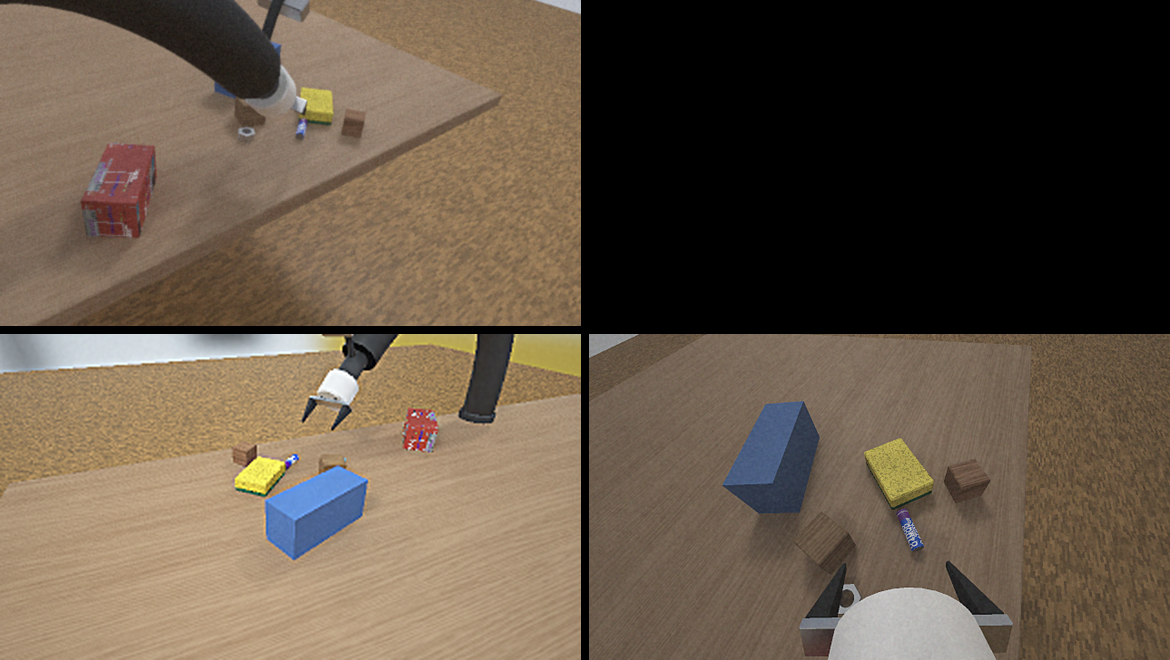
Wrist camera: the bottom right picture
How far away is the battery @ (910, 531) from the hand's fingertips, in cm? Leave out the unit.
8.0
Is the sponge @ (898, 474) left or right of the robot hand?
right
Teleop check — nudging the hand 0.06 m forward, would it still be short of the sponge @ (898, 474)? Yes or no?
yes
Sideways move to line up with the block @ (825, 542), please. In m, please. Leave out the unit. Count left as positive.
0.066
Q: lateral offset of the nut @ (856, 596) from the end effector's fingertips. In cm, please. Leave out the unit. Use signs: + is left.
3.5
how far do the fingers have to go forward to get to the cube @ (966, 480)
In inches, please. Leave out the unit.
3.8
